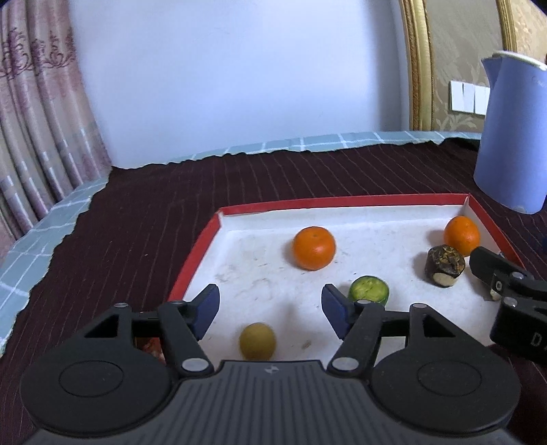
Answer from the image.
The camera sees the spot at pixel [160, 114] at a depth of 838 millimetres.
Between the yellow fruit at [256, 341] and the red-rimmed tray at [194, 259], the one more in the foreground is the yellow fruit.
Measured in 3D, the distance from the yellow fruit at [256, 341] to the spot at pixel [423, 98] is 727 millimetres.
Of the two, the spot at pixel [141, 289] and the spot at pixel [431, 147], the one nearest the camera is the spot at pixel [141, 289].
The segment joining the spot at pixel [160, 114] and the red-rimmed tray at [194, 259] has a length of 827 millimetres.
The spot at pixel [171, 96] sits 790 millimetres from the camera.
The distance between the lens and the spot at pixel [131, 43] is 661 millimetres.
